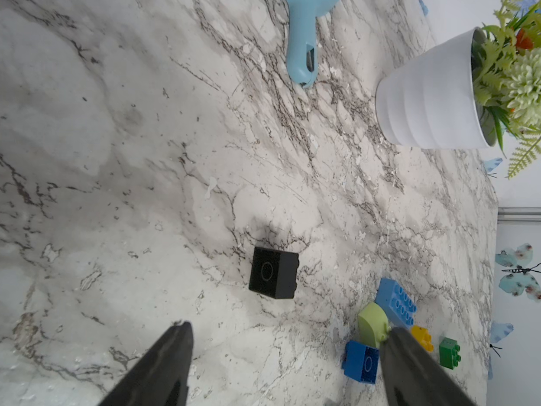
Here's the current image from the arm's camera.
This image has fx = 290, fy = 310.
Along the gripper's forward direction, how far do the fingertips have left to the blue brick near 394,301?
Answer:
182 millimetres.
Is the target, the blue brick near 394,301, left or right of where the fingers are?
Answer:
Right.
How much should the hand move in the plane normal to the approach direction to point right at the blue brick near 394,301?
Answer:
Right 131 millimetres / down 197 millimetres.
